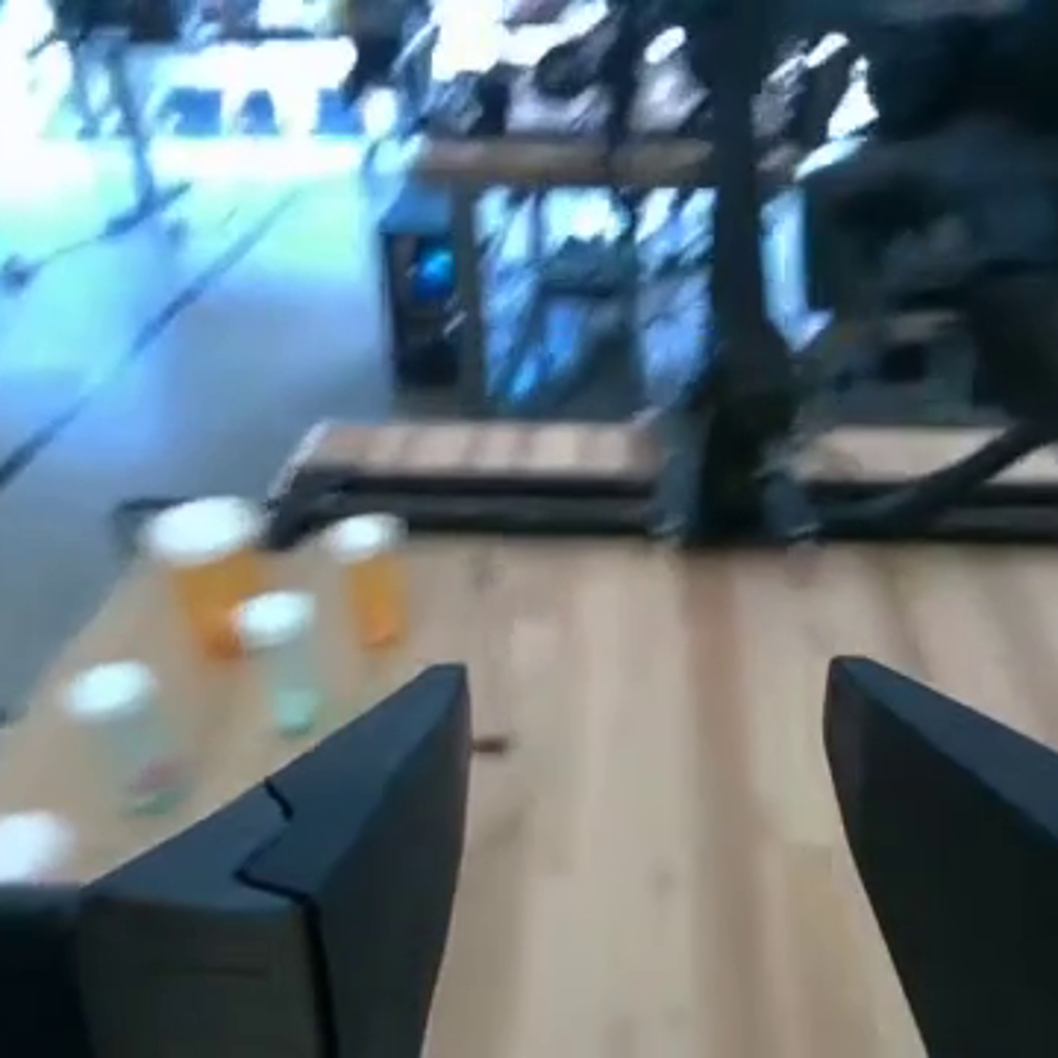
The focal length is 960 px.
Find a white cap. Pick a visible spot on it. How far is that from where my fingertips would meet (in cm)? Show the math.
Where the fingertips would meet: at (647, 705), depth ≈ 11.0 cm
White cap: at (201, 530), depth ≈ 43.3 cm
Forward = object depth - fingertip depth = 43.3 - 11.0 = 32.3 cm
Right of the fingertips ≈ -17.3 cm
Down from the fingertips ≈ -2.3 cm
Total distance = √(forward² + right² + down²) = √(32.3² + (-17.3)² + (-2.3)²) = 36.7 cm
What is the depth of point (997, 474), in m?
0.829
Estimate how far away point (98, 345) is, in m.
3.216
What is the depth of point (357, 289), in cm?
354.4
